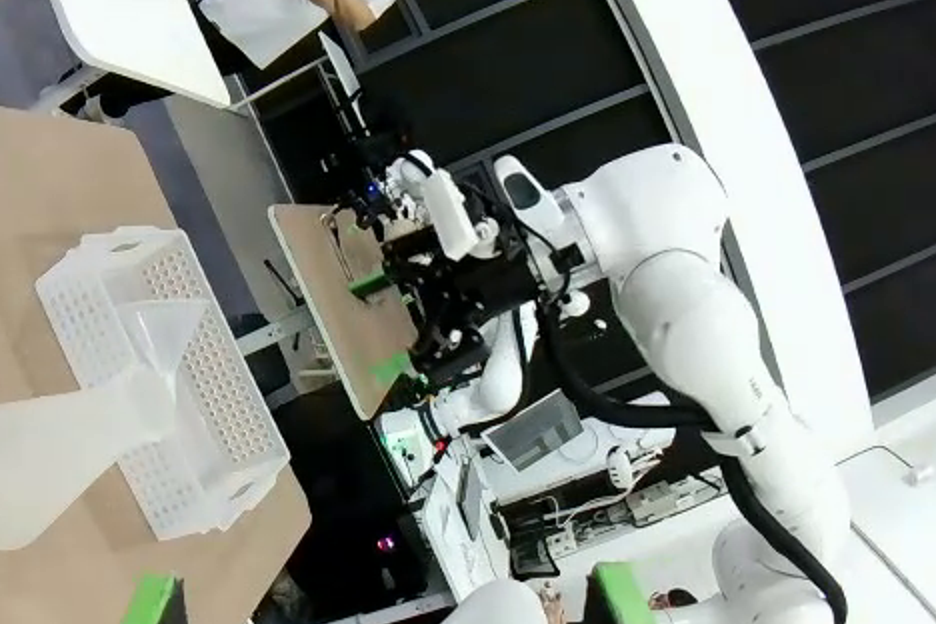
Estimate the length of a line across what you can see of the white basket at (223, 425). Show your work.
True span ≈ 29.1 cm
Edge pixels: (96, 234), (233, 523)
Apparent span = sqrt((233 - 96)^2 + (523 - 234)^2) = 320 px
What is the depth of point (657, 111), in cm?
407.3
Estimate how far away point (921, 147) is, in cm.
372.3
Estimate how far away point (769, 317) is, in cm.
417.2
